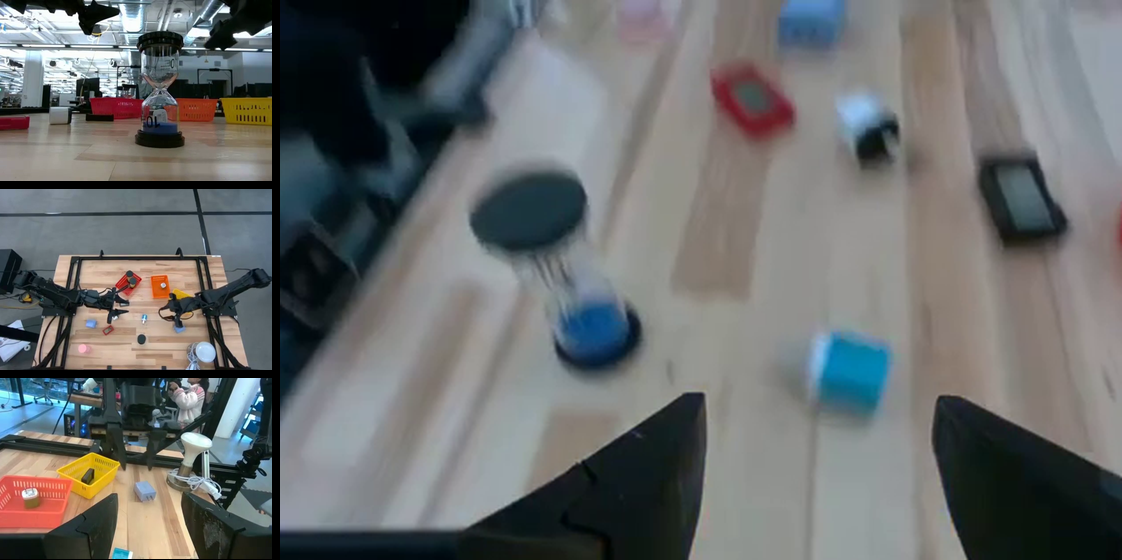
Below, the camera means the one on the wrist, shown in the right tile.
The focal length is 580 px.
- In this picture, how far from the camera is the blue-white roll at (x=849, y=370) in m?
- The blue-white roll at (x=849, y=370) sits 0.257 m from the camera.
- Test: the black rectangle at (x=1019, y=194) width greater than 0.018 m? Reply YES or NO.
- YES
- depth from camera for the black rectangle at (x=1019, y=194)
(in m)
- From the lens, the black rectangle at (x=1019, y=194) is about 0.334 m away.
